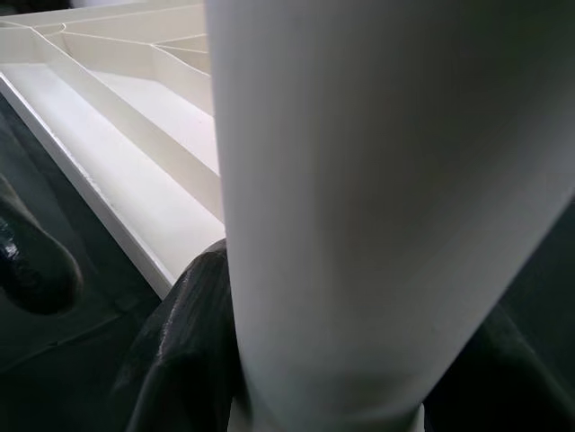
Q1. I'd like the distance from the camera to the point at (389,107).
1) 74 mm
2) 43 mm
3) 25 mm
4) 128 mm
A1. 2

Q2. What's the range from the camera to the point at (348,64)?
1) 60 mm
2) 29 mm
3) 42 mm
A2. 3

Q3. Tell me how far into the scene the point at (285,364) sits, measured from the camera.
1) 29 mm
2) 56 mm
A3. 2

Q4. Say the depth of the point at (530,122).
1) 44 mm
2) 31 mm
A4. 1

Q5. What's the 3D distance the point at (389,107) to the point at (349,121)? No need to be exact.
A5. 5 mm

